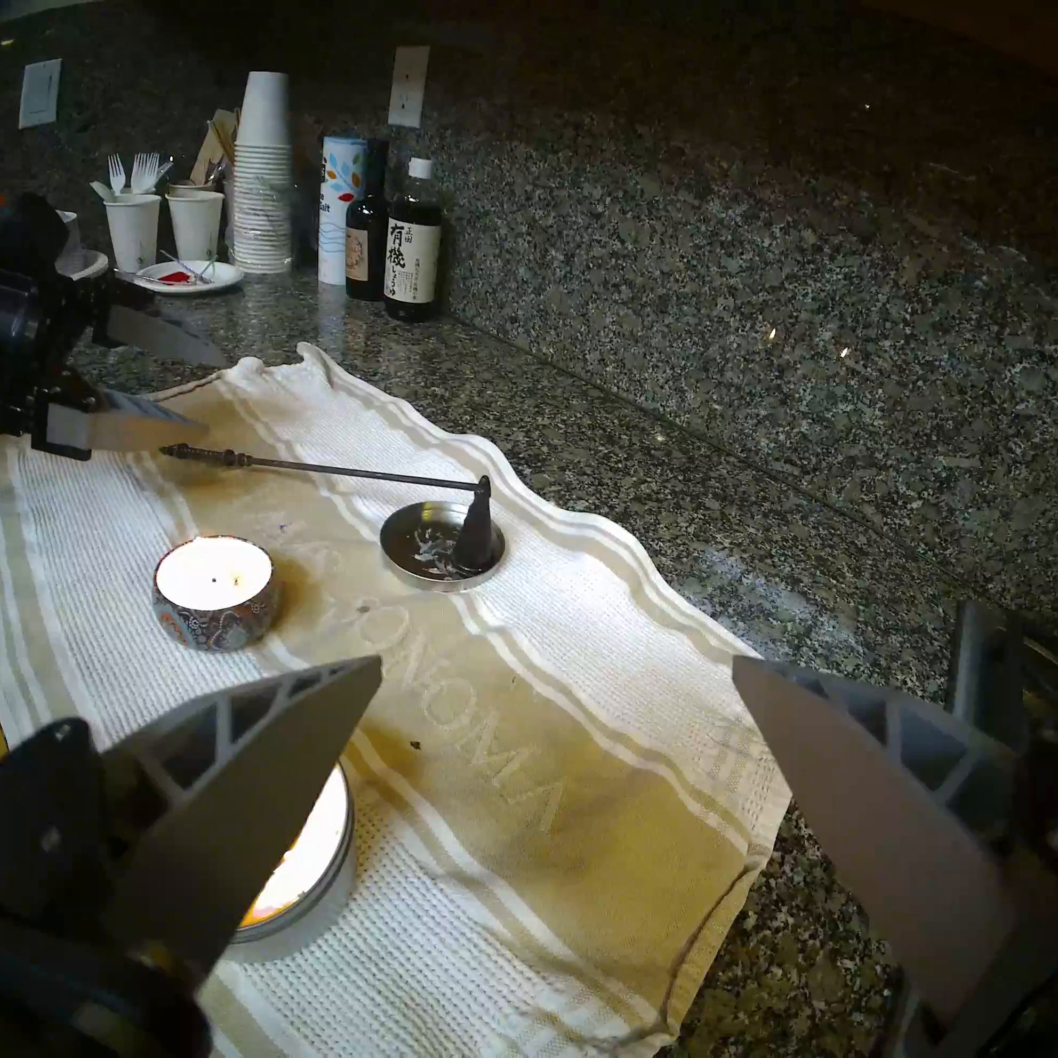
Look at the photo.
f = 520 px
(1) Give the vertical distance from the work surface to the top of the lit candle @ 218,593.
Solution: about 40 mm
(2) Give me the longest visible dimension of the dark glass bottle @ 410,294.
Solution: about 204 mm
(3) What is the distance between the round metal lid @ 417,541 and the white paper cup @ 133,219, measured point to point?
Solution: about 743 mm
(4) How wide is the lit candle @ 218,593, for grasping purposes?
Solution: about 58 mm
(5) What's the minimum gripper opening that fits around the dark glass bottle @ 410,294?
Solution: about 67 mm
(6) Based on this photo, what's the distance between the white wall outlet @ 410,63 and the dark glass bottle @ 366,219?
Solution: about 229 mm
